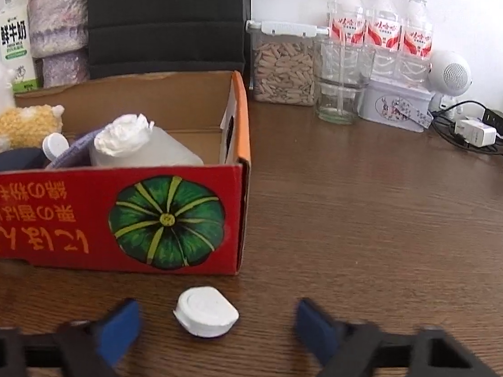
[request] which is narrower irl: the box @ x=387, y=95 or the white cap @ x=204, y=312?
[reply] white cap
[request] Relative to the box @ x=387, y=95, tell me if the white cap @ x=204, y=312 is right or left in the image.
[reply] left
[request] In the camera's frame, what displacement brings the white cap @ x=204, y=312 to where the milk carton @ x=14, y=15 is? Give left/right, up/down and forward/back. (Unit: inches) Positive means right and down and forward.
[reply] -14.9, -17.2, 11.7
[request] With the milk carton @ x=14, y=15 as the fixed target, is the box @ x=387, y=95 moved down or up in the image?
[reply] up
